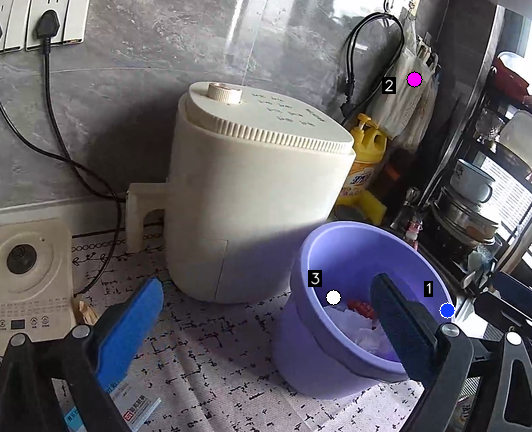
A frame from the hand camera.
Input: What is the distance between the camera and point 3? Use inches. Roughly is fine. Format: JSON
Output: {"estimate_in": 14}
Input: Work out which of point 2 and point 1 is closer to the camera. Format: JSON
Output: {"estimate": "point 1"}
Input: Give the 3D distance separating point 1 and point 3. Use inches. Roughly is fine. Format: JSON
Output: {"estimate_in": 6}
